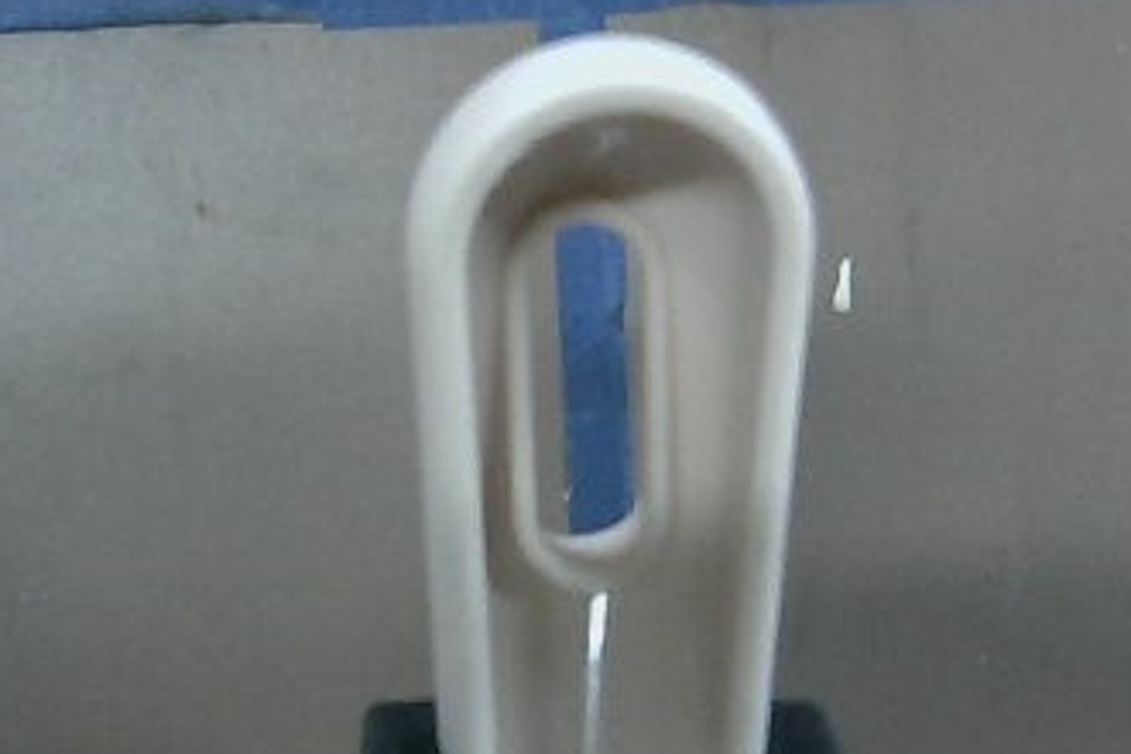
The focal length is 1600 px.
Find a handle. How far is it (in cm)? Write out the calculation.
Location: (601, 656)
Endpoints: (433, 623), (772, 623)
Apparent size = 772 - 433 = 339 px
Real size ≈ 3.1 cm
Depth = focal length * real size / apparent size = 1600 * 3.1 / 339 = 14.6 cm
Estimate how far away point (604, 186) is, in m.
0.13
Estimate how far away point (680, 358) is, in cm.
13.9
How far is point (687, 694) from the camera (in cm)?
15.1
